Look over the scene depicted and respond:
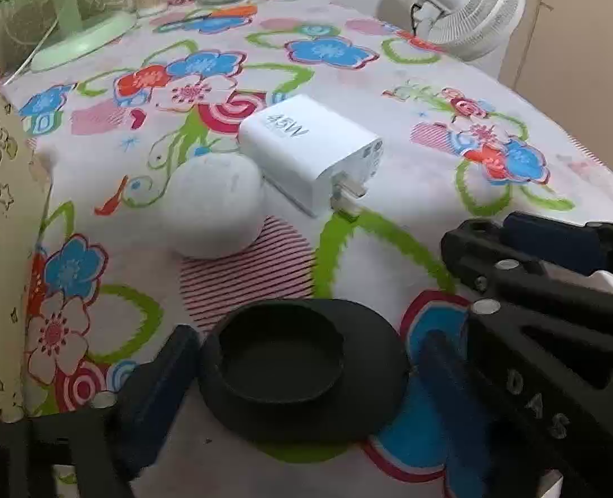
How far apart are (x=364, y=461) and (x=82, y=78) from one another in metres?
0.39

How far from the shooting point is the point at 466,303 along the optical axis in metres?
0.13

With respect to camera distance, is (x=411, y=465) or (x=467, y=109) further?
(x=467, y=109)

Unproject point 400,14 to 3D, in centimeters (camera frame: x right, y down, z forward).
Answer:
(24.2, -59.8, 71.2)

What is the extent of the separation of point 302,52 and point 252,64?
0.05 meters

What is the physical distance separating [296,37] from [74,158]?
0.774ft

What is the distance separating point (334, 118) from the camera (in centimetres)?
16.1

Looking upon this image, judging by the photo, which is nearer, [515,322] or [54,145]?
[515,322]

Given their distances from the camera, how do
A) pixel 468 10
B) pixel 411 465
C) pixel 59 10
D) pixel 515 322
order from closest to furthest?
pixel 515 322, pixel 411 465, pixel 59 10, pixel 468 10

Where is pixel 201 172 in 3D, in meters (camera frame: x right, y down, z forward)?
(-0.047, -0.033, 0.145)

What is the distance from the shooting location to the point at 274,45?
28.2 cm

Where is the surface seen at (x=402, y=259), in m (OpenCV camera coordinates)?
(0.041, 0.005, 0.143)

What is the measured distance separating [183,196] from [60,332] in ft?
0.27

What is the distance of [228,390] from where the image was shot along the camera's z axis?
0.332 feet

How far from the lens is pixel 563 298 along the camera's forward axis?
68 mm

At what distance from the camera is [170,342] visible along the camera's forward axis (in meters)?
0.10

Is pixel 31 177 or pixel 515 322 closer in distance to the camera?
pixel 515 322

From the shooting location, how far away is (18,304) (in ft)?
0.37

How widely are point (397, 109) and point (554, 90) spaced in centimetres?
106.5

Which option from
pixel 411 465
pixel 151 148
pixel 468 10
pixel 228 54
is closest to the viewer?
pixel 411 465

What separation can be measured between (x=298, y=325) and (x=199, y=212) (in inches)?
2.33

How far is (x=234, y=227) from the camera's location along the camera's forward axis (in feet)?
0.44

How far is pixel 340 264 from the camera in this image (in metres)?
0.14
